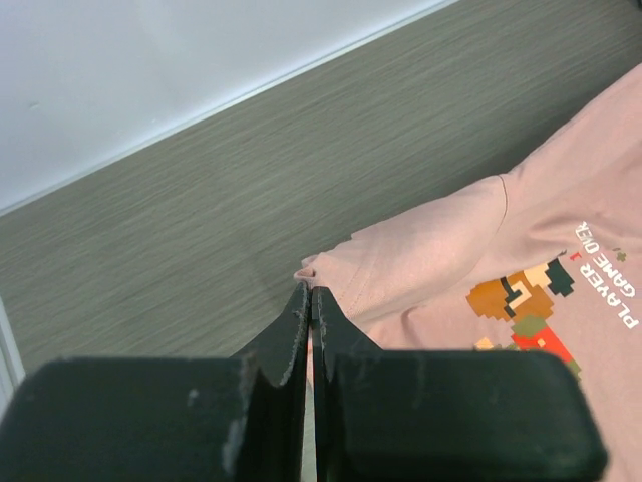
Operator: How far do you reckon the surface at (463, 233) is from the surface at (424, 130) (centimetres)? Use a full sentence.
Robot: distance from the surface at (463, 233) to the surface at (424, 130) is roughly 16.5 centimetres
Operator: Camera-to-surface at (463, 233) range (centimetres)? Use a full sentence.
Robot: From the viewpoint of this photo, the surface at (463, 233) is 37.7 centimetres away.
Operator: What's the depth to the surface at (424, 130) (centimetres)? Use a full sentence.
Robot: The estimated depth of the surface at (424, 130) from the camera is 48.0 centimetres.
Operator: What's the straight distance from the surface at (533, 284) over to the surface at (244, 165) (centimetres)? Use a full sentence.
Robot: The Euclidean distance from the surface at (533, 284) to the surface at (244, 165) measures 35.8 centimetres.
Operator: Would you say the surface at (126, 182) lies more than 85 centimetres from where the camera is? Reply YES or NO.
Robot: NO.
Operator: If I'm looking through this camera, how far away is the surface at (533, 284) (centimetres)? Use a full sentence.
Robot: The distance from the camera to the surface at (533, 284) is 42.9 centimetres.
Operator: Check: the surface at (396, 294) nearer than 90 centimetres to camera? Reply YES or NO.
Robot: YES.
Operator: Camera-to-surface at (610, 362) range (centimetres)? Use a full sentence.
Robot: The z-distance from the camera to the surface at (610, 362) is 41.0 centimetres.
